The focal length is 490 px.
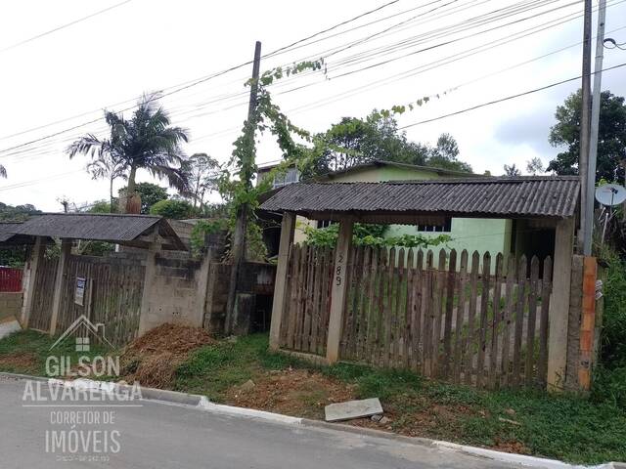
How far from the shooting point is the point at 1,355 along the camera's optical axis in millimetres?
10844

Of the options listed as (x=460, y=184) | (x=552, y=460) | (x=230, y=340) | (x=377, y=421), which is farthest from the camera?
(x=230, y=340)

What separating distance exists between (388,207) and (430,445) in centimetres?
326

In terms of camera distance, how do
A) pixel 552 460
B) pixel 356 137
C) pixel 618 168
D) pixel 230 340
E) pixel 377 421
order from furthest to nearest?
1. pixel 356 137
2. pixel 618 168
3. pixel 230 340
4. pixel 377 421
5. pixel 552 460

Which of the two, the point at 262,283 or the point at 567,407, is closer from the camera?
the point at 567,407

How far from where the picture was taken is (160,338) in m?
9.44

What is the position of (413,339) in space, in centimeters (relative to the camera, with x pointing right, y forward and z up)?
(147, 725, -154)

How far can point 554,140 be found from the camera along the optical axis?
24797 millimetres

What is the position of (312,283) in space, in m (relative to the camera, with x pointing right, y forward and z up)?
(-0.01, 8.48, -0.85)

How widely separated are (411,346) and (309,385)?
1.61 meters

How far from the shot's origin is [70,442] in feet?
17.2

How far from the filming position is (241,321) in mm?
10023

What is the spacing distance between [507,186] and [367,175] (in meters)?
11.8

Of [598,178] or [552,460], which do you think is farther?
[598,178]

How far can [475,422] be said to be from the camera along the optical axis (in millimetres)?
5723

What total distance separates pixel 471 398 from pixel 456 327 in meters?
1.01

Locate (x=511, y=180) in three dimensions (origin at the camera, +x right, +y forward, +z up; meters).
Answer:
(2.96, 7.39, 0.81)

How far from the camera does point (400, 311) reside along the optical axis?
7473 millimetres

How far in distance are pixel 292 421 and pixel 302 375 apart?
1309 mm

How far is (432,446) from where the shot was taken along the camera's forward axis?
546 cm

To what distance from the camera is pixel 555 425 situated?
217 inches

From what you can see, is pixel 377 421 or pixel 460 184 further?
pixel 460 184

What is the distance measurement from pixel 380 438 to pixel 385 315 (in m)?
2.15
